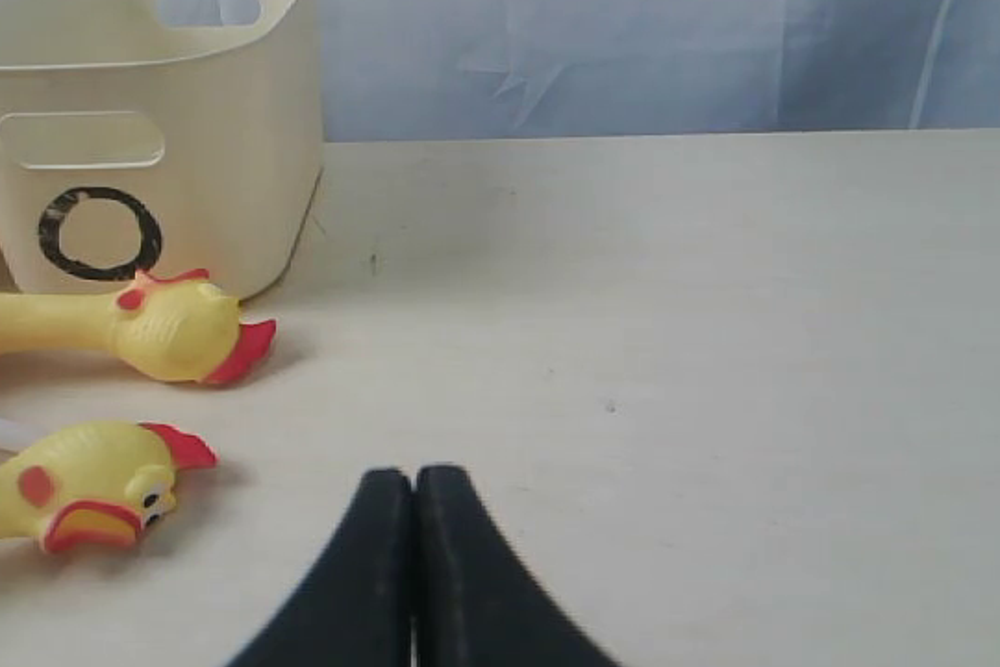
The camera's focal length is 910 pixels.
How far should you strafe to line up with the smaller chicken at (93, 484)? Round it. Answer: Looks like 0.12 meters to the left.
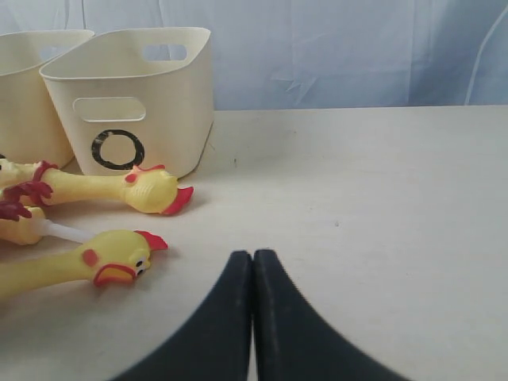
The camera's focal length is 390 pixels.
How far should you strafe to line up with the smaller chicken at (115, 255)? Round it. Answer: Looks like 0.12 meters to the left.
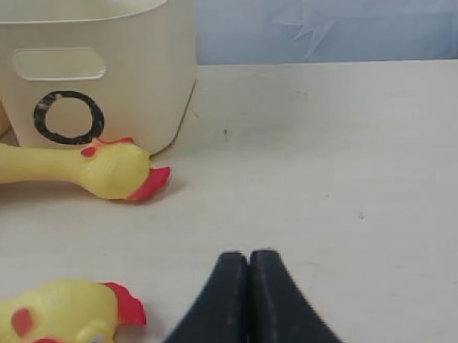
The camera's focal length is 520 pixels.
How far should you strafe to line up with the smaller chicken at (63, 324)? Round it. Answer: Looks like 0.11 meters to the left.
